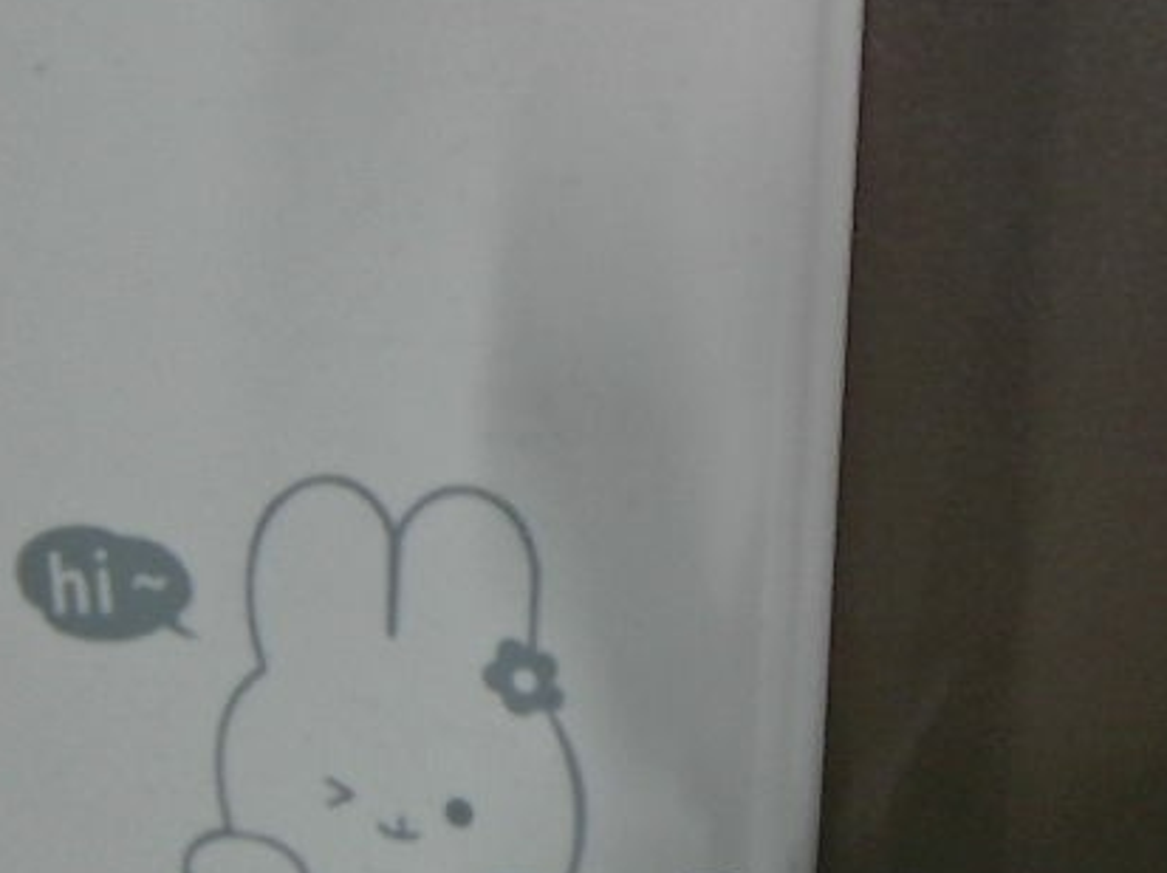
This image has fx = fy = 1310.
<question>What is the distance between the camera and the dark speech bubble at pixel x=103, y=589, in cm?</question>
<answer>From the viewpoint of this photo, the dark speech bubble at pixel x=103, y=589 is 18.4 cm away.</answer>
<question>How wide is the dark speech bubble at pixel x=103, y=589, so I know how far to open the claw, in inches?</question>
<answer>The estimated width of the dark speech bubble at pixel x=103, y=589 is 0.6 in.</answer>
